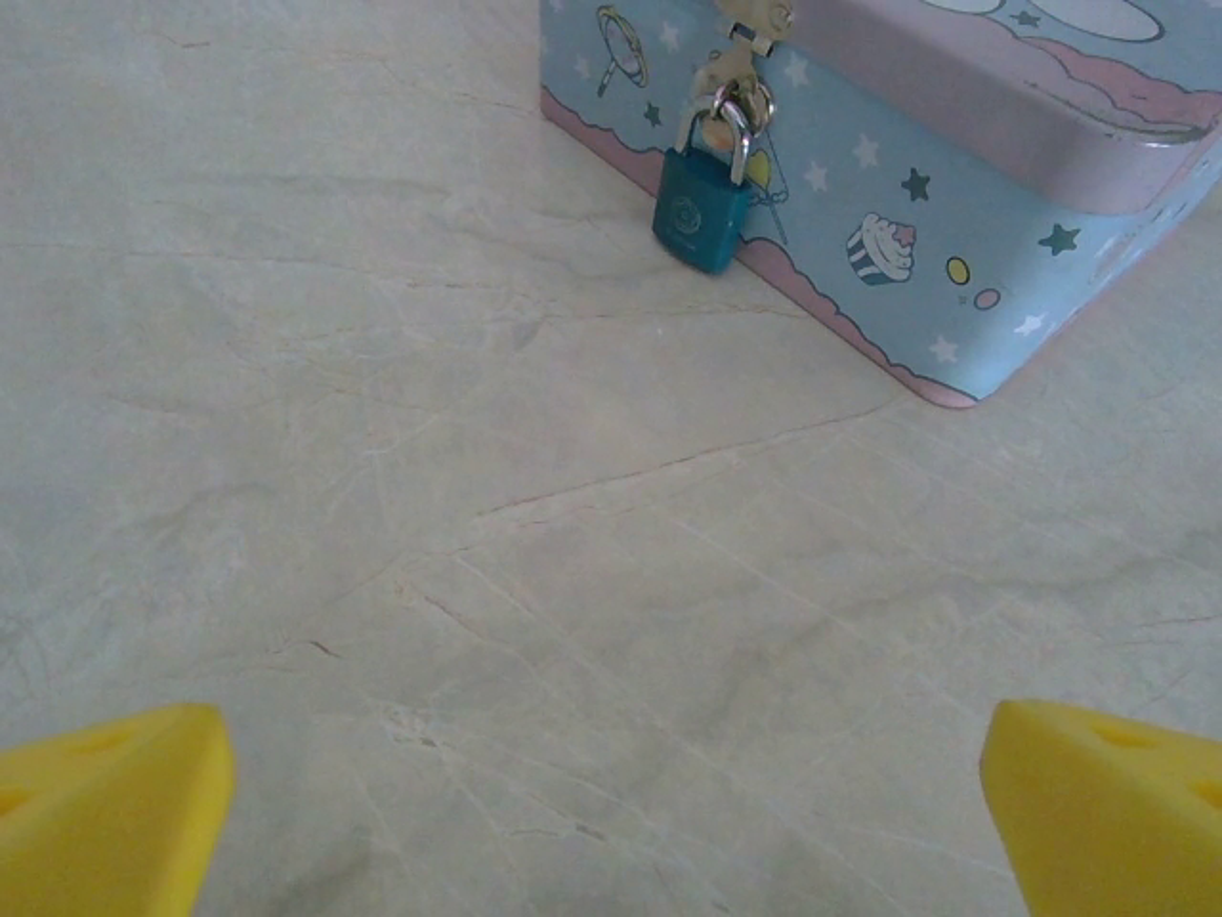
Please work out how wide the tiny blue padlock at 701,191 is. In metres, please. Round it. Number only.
0.02
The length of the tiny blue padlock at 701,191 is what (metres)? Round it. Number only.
0.04
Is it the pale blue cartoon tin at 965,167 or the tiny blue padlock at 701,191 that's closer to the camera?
pale blue cartoon tin
